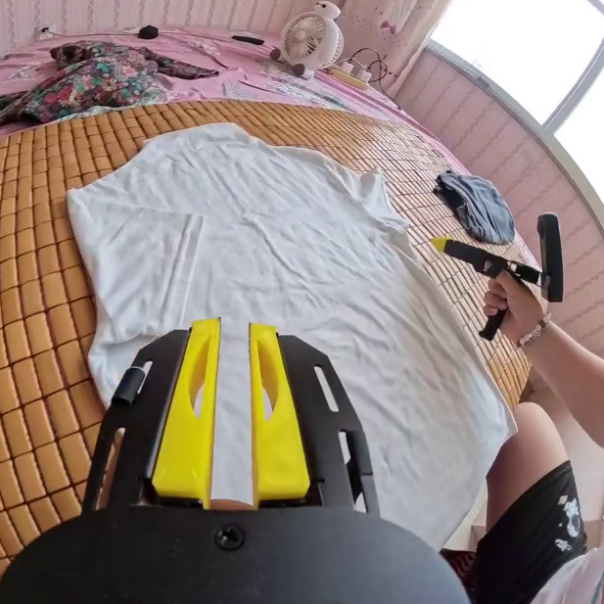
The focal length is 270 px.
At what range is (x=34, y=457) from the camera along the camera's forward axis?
139 millimetres

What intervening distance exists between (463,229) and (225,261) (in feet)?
2.257

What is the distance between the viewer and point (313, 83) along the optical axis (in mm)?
895

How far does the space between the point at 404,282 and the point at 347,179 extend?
0.240m

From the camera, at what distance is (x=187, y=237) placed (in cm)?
31.9

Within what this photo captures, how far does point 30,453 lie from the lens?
0.138m

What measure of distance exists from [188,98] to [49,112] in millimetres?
318

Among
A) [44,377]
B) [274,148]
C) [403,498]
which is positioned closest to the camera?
[44,377]

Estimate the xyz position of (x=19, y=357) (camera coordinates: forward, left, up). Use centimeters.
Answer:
(16.9, 27.2, -5.2)

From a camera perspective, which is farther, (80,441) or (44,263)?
(44,263)

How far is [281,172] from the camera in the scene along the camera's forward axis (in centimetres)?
46.5

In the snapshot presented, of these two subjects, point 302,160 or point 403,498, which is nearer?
point 403,498

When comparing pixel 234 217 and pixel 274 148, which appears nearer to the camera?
pixel 234 217

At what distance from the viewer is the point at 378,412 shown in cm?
31.6

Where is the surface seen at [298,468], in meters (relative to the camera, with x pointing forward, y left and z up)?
(0.064, -0.001, -0.043)

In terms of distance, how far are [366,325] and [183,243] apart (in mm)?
260

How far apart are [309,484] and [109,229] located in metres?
0.347

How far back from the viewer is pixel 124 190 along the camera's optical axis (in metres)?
0.314

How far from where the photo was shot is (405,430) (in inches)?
12.64

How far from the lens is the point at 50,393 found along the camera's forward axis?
174 millimetres

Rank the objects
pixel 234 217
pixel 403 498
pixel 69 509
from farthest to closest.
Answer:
1. pixel 234 217
2. pixel 403 498
3. pixel 69 509

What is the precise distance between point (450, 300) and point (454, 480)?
31.5 cm

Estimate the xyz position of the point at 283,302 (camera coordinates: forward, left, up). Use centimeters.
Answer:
(33.6, 2.2, 0.0)
